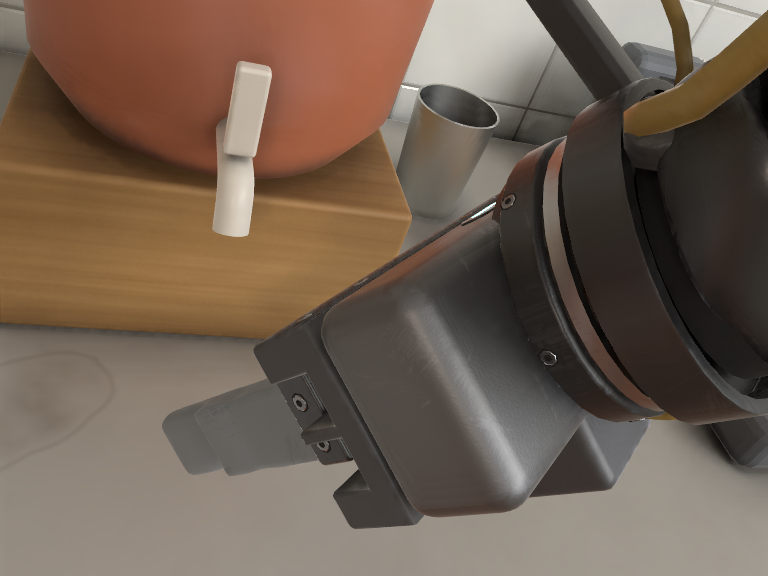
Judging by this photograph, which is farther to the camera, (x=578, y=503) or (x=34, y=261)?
(x=578, y=503)

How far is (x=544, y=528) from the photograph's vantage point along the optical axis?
1.322 ft

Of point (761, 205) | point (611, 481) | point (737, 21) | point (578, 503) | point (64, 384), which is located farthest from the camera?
point (737, 21)

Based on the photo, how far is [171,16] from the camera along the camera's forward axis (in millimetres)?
298

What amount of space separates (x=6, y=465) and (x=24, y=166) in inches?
5.68

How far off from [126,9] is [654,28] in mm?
602

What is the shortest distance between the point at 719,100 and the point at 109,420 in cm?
34.8

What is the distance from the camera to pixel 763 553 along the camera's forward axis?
17.22 inches

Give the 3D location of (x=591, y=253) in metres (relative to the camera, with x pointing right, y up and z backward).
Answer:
(0.036, 0.006, -0.120)

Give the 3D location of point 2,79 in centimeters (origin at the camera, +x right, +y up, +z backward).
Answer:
(-31.7, 17.3, -58.3)

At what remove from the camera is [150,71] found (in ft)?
1.038

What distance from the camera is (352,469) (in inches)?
15.54

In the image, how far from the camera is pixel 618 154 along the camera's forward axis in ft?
0.393

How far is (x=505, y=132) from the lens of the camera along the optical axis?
0.784 m

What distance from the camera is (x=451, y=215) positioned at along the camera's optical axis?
0.630 metres

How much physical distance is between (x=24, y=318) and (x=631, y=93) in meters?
0.369

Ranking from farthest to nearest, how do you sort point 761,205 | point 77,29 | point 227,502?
point 227,502 → point 77,29 → point 761,205

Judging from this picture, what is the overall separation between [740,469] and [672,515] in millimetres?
86

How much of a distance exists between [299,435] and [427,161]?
0.434m

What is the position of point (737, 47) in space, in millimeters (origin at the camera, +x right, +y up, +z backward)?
(48, 33, -95)

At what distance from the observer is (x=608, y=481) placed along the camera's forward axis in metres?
0.159

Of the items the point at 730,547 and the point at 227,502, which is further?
the point at 730,547

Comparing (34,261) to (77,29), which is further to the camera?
(34,261)
